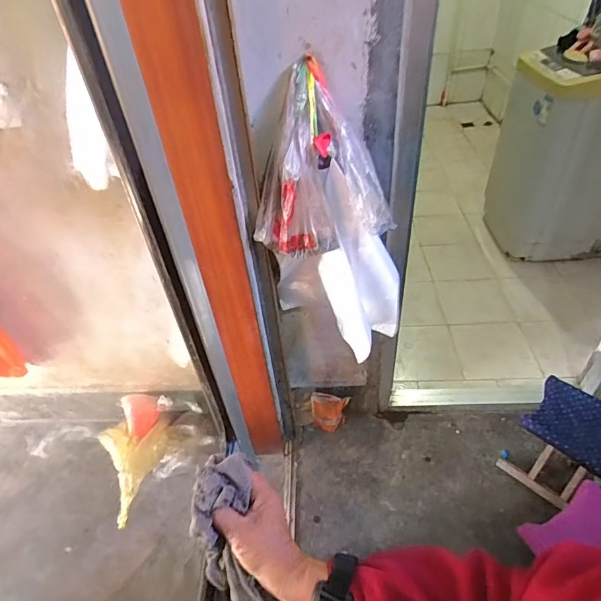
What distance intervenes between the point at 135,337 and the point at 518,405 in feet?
4.101

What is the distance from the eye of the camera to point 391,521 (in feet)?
4.135

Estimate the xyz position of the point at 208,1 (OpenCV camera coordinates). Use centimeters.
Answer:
(-13.5, -43.8, 63.1)

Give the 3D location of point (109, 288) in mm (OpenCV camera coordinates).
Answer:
(-510, -32, 1137)

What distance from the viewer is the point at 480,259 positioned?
6.825ft

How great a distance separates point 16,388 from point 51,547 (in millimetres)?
505

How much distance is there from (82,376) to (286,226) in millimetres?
948

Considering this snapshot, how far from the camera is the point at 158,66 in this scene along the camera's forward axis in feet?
2.100

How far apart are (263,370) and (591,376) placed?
1.061 metres

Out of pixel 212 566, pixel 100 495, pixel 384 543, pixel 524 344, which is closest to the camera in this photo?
pixel 212 566

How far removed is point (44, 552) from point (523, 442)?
1489 millimetres

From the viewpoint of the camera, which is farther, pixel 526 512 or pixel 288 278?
pixel 526 512

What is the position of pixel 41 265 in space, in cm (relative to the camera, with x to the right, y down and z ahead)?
(-67.0, -8.9, 109.8)

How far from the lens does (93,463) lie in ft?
4.819

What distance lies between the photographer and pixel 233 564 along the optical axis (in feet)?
1.380

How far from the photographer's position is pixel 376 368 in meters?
1.365

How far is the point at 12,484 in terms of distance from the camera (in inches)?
56.03

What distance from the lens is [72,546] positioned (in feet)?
4.067

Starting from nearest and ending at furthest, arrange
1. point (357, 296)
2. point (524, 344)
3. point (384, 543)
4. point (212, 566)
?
point (212, 566)
point (357, 296)
point (384, 543)
point (524, 344)

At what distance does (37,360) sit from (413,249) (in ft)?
5.538

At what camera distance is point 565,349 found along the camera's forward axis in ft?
5.412
